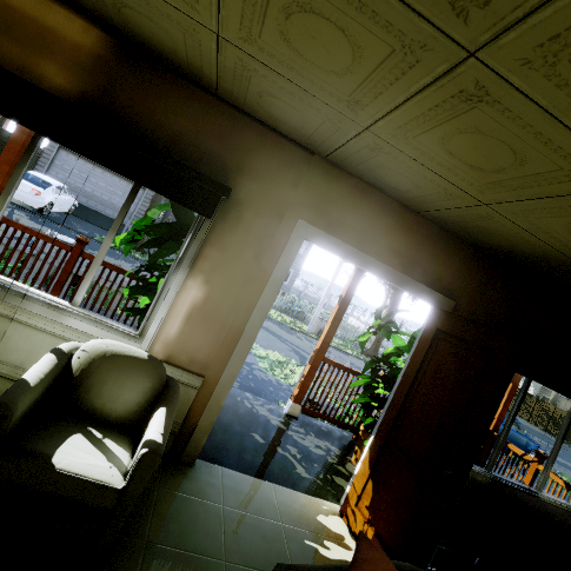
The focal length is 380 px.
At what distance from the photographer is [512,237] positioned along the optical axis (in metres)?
2.82

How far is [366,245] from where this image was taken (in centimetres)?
333

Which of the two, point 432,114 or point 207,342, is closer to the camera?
point 432,114

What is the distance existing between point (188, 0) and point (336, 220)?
189cm

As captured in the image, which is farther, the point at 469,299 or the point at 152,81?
the point at 469,299

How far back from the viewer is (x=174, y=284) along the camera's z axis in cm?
307

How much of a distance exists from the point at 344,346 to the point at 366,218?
722 inches

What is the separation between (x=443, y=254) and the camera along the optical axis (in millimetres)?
3489

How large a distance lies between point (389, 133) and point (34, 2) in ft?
8.73

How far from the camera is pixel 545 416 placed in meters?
30.3

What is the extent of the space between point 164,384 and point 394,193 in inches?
92.2

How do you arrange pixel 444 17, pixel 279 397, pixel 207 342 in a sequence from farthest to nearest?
pixel 279 397 → pixel 207 342 → pixel 444 17

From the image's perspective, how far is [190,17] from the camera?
79.3 inches

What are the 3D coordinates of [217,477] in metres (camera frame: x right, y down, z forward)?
(-0.55, 1.58, 3.28)

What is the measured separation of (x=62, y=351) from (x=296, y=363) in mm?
9041

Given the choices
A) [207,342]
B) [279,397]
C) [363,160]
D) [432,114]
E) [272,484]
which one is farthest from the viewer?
[279,397]

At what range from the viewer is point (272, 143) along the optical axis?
121 inches

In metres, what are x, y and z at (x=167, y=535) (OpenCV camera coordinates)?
(-0.72, 1.53, 2.49)

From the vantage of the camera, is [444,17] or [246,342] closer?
[444,17]

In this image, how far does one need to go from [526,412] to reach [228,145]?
1494 inches

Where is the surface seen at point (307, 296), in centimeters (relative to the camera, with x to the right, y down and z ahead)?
(282, 114, 4550)

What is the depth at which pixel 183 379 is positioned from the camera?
3.17 meters

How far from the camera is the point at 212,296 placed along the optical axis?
3144 mm
